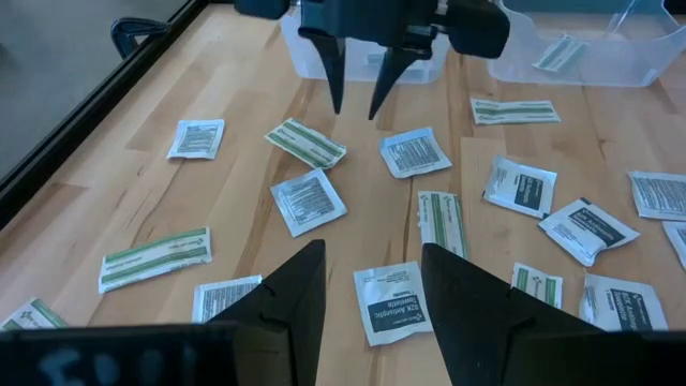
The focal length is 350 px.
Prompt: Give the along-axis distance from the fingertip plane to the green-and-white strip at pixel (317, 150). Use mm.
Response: 247 mm along the approach axis.

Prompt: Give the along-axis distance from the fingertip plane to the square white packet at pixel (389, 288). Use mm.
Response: 121 mm along the approach axis.

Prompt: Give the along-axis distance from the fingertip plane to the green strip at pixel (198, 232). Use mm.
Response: 171 mm along the approach axis.

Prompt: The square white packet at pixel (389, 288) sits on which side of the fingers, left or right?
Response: Going by the photo, right.

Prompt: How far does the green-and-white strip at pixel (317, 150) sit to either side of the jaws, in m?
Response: About 0.039 m to the left.

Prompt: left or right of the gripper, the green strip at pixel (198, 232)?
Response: Going by the photo, left.

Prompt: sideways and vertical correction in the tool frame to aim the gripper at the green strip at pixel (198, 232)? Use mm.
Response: It's 137 mm to the left and 75 mm down.

